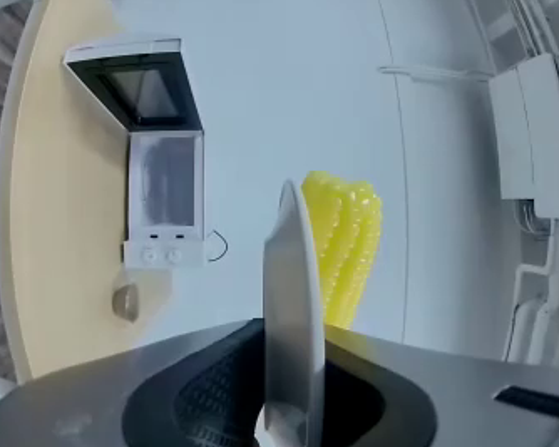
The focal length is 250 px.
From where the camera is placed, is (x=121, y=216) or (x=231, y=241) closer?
(x=121, y=216)

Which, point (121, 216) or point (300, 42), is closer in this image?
point (121, 216)

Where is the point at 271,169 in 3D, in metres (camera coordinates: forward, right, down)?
(1.260, -0.037, -0.272)

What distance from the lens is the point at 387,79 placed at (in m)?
1.367

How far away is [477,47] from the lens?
1.517 meters

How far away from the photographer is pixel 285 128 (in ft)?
4.133

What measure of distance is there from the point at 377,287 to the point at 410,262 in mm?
269

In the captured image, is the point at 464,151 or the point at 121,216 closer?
the point at 121,216

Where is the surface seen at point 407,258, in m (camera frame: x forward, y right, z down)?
(1.456, 0.771, 0.222)

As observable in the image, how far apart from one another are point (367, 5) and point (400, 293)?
1899mm

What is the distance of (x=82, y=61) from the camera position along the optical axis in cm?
31.5

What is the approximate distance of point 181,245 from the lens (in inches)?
25.86

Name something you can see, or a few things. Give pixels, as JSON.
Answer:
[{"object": "corn", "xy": [340, 248]}, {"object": "plate", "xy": [293, 320]}]

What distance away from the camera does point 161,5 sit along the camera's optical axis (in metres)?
1.066

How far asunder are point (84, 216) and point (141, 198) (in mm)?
213

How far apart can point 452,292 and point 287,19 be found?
206.3cm

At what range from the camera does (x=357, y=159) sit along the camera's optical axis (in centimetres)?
135.2

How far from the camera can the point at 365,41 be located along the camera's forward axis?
132.4 cm
